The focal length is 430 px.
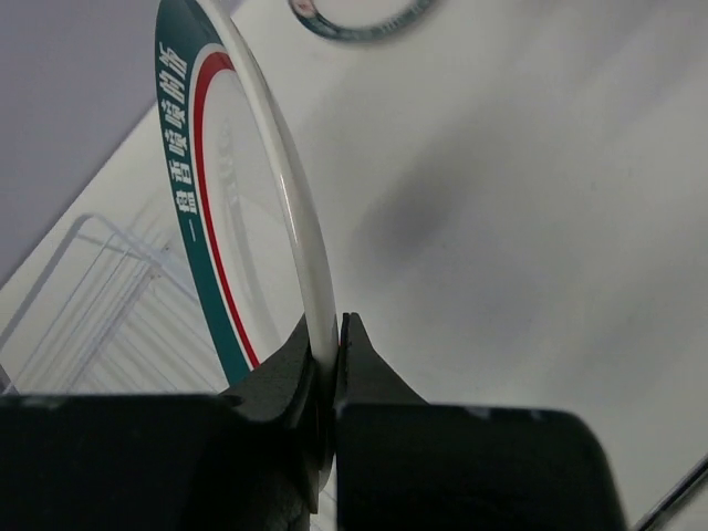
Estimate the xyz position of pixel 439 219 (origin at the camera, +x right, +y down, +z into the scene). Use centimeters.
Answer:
(8.9, -5.0, 44.3)

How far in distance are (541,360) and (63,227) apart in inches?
24.12

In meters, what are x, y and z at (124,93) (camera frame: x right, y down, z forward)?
(-0.285, -0.218, 0.535)

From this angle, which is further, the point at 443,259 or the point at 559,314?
the point at 443,259

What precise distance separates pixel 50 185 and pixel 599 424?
26.43 inches

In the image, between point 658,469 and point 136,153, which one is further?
point 136,153

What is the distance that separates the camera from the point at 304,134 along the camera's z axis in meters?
0.503

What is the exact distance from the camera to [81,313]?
1.807 ft

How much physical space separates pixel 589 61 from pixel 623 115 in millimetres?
66

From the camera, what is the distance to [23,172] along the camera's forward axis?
0.513 meters

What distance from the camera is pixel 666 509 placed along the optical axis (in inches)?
13.81

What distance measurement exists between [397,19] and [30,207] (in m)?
0.511

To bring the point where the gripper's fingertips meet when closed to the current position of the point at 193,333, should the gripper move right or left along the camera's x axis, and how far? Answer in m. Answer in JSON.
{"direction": "left", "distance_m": 0.179}

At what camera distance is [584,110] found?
1.377ft

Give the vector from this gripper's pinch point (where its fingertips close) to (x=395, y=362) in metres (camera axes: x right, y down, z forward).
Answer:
(0.049, 0.076, 0.283)

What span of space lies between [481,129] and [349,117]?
147 mm

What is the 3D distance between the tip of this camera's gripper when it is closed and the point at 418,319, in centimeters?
29.5

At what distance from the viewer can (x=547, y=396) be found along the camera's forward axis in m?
0.390

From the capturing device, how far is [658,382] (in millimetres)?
368

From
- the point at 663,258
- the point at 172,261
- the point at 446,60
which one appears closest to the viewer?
the point at 663,258

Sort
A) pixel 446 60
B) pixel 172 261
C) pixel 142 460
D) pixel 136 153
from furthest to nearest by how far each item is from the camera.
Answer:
pixel 136 153, pixel 172 261, pixel 446 60, pixel 142 460

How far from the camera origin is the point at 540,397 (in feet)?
1.284

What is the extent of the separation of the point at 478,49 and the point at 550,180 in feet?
0.543

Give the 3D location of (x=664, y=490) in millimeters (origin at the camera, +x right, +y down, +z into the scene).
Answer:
(258, 184, 355)

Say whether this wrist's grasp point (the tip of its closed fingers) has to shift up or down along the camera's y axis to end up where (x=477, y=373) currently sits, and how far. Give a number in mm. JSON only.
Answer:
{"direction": "down", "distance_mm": 82}

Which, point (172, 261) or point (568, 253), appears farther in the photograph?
point (172, 261)

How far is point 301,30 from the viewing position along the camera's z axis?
52.7 centimetres
